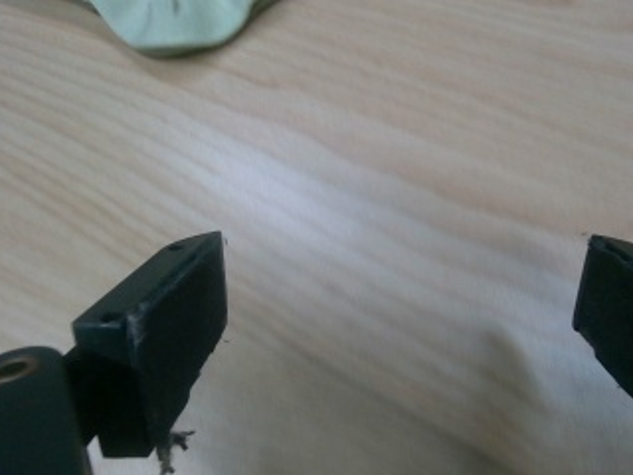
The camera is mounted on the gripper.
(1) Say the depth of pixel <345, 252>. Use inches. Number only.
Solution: 5.2
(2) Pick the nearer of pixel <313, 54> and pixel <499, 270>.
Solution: pixel <499, 270>
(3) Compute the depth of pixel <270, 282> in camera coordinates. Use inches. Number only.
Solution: 5.2
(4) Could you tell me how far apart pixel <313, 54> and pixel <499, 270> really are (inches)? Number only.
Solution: 4.4
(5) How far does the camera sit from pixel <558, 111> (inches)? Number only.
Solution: 5.8
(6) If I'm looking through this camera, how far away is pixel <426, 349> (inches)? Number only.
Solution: 4.6
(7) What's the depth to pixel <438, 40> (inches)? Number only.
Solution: 6.7
